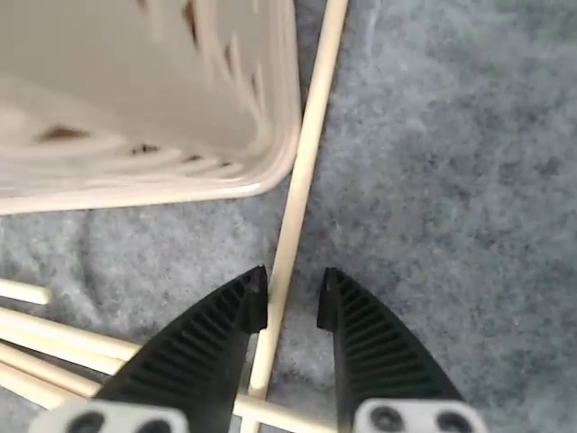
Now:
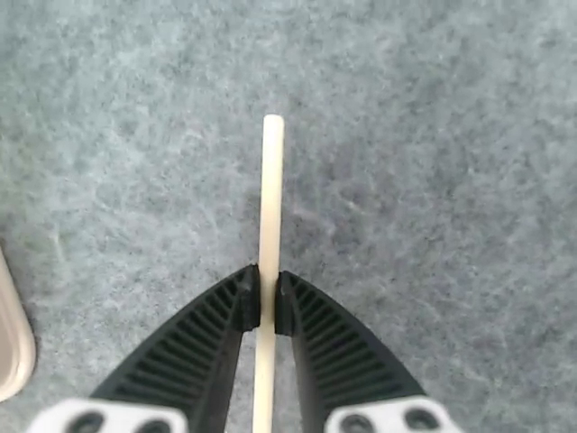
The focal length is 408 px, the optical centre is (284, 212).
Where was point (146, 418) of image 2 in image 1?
on the gripper
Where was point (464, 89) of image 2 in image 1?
out of view
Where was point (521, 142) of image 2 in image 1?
out of view
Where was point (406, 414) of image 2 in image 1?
on the gripper
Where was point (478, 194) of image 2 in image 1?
out of view
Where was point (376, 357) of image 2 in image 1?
on the gripper
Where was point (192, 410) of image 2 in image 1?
on the gripper
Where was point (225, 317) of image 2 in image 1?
on the gripper
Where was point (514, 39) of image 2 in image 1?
out of view
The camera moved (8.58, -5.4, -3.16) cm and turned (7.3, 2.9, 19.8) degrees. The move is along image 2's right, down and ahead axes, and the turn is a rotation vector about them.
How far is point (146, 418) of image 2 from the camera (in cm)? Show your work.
In image 1: it moves with the camera, so can't triangulate
Depth by eye: about 7.2 cm
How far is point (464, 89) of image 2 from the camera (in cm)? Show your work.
In image 1: out of view, so can't triangulate
Depth by eye: about 12.9 cm
